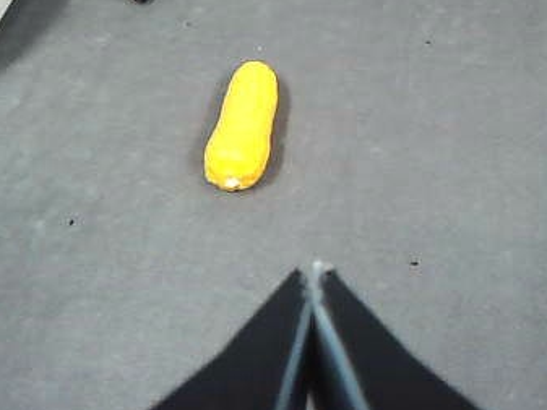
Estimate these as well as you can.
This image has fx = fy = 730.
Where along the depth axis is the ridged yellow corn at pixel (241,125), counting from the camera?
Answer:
54 cm
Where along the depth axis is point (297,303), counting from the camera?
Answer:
11 cm
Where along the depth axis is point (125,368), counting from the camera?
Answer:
46 cm
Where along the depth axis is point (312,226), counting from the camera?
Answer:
53 cm
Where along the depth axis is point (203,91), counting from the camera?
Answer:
62 cm
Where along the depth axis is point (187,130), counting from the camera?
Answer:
59 cm
